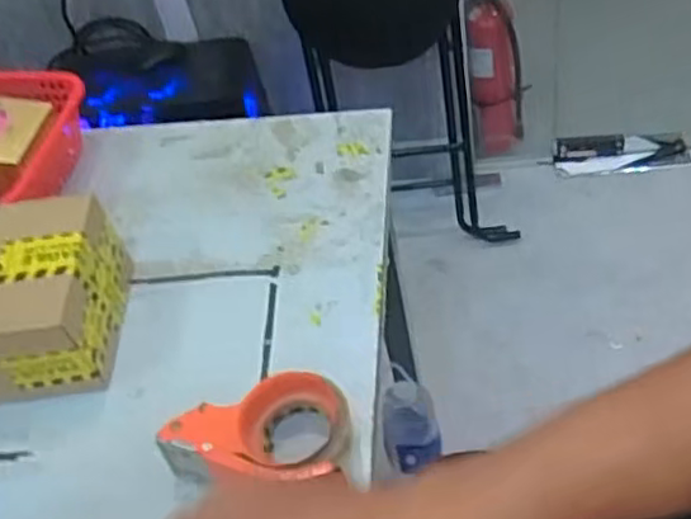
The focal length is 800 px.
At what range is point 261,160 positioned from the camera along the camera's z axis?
2.959 ft

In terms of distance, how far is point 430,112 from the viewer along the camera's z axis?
1.686 m

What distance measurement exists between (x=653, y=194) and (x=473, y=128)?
0.449m

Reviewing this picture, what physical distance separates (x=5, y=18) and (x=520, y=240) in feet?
3.697

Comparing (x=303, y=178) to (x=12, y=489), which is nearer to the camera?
(x=12, y=489)

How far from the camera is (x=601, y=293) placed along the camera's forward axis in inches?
66.11

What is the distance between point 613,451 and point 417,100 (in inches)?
50.90

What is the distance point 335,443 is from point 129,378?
0.217m

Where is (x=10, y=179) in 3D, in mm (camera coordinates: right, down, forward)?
(-326, -80, 831)

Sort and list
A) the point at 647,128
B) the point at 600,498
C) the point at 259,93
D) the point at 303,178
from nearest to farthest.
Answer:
the point at 600,498 < the point at 303,178 < the point at 259,93 < the point at 647,128

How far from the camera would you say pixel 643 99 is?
83.47 inches

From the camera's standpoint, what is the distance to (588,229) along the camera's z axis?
1.769 m

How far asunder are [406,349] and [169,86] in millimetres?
721

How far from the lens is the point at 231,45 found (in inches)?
63.72

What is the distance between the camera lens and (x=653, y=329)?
1617 mm

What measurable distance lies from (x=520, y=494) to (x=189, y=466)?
305mm

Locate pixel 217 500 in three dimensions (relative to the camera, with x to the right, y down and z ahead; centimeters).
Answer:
(-7.1, 13.7, 47.1)

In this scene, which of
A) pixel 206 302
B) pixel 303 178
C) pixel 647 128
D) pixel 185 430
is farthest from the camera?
pixel 647 128

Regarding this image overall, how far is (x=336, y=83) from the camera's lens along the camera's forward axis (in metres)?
1.575

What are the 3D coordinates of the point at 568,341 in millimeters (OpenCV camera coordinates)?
(466, 169, 1620)

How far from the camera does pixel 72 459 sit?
70.6 cm

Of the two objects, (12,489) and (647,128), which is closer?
(12,489)

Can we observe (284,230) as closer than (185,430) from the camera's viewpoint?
No
